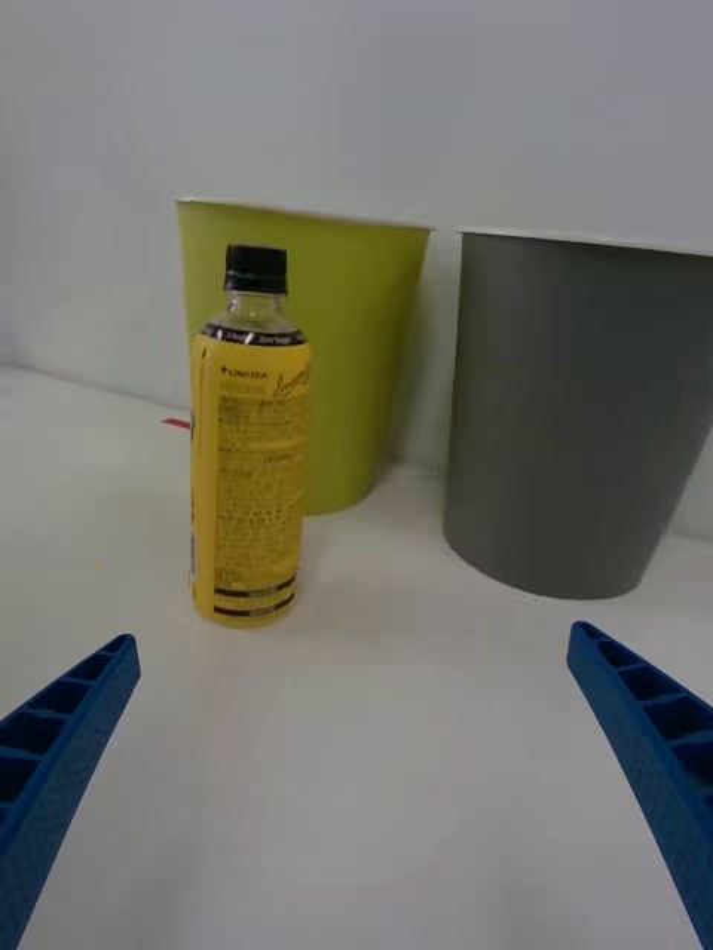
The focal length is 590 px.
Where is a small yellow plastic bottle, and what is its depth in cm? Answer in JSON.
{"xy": [248, 380], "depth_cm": 27.7}
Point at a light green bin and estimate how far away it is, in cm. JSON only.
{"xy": [355, 299], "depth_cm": 40.6}
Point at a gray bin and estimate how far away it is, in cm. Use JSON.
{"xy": [578, 407], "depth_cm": 34.2}
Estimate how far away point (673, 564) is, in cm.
46.6
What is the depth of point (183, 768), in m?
0.25
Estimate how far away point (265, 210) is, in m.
0.37
